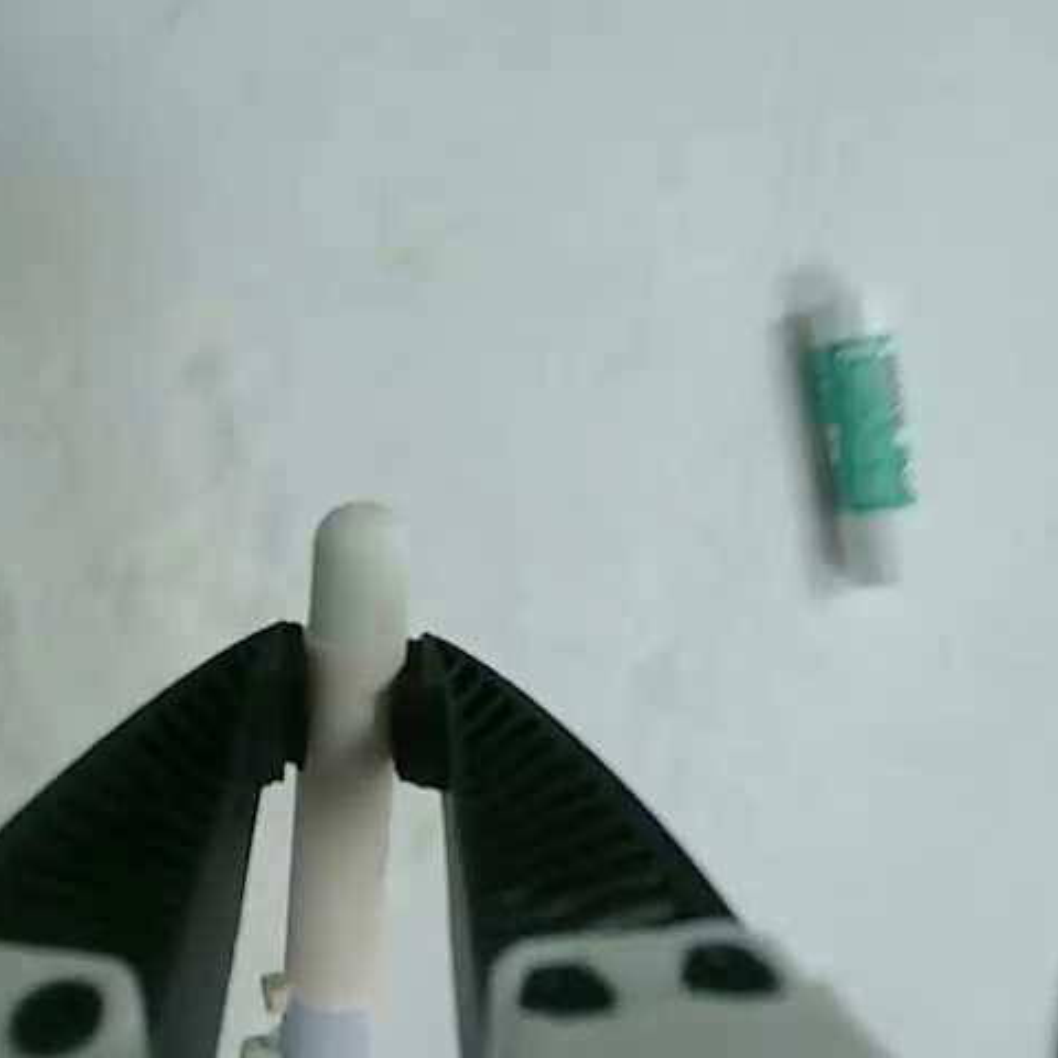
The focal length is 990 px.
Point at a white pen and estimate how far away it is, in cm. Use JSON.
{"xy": [353, 556], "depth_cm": 12.9}
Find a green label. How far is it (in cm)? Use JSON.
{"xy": [854, 424], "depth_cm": 27.6}
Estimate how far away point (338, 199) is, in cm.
26.6
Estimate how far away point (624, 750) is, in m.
0.28
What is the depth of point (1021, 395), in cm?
29.1
